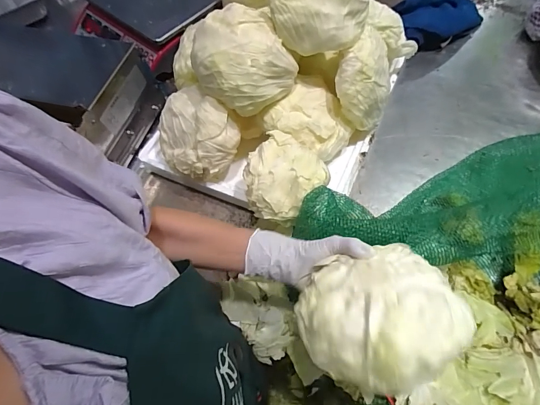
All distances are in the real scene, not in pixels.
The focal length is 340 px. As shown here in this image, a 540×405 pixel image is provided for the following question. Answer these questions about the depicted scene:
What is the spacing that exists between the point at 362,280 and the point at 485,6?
933 millimetres

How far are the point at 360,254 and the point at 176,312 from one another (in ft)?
0.654

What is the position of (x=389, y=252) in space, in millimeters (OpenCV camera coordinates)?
(133, 55, 367)

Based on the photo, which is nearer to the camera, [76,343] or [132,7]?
[76,343]

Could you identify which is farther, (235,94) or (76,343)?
(235,94)

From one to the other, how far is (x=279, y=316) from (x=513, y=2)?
1.001m

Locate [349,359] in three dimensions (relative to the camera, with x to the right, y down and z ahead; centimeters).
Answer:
(7.1, 13.9, 29.7)

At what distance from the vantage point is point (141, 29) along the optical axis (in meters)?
0.771

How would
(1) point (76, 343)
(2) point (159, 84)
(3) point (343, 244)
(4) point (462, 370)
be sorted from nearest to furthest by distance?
(1) point (76, 343)
(3) point (343, 244)
(4) point (462, 370)
(2) point (159, 84)

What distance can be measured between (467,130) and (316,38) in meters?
0.393

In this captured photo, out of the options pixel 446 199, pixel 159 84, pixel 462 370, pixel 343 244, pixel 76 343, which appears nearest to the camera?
pixel 76 343

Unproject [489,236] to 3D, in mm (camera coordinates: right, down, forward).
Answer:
(331, 51, 487)

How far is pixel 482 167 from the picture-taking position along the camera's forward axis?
1.971 ft

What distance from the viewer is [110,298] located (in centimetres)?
24.1

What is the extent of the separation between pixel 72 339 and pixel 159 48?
28.08 inches

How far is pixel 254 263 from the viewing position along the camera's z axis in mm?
428

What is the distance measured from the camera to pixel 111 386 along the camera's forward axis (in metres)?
0.229

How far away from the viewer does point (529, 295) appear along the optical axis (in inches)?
19.69

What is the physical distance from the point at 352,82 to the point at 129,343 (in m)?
0.499

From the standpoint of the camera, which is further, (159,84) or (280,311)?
(159,84)

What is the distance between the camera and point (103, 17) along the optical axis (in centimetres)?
83.9

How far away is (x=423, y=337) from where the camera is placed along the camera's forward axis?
27.2 centimetres

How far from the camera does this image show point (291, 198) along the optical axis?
53.8 centimetres
